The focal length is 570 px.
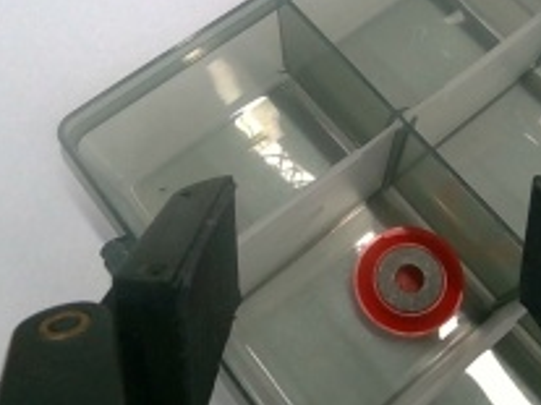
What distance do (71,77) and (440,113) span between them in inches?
4.62

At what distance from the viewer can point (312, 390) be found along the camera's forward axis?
149 mm

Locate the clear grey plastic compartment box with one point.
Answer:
[508,129]

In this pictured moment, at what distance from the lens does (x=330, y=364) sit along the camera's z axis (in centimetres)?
15.0

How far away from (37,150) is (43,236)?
28 mm

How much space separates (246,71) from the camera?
0.164 meters

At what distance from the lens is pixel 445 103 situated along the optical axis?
136mm

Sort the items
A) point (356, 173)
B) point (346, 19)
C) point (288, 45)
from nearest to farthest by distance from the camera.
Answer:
point (356, 173)
point (288, 45)
point (346, 19)

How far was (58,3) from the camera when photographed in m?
0.198

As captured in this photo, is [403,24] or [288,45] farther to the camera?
[403,24]

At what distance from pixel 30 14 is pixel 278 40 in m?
0.091

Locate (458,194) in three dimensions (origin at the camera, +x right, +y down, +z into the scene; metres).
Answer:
(0.043, -0.002, 0.126)

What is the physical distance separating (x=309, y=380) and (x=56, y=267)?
0.078 meters

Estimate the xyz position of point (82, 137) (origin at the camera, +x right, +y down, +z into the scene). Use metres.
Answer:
(-0.043, -0.015, 0.137)

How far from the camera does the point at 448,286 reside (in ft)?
0.481

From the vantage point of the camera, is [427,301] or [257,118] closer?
[427,301]

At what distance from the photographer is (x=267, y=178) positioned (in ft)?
0.555

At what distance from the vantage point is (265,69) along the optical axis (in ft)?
0.557
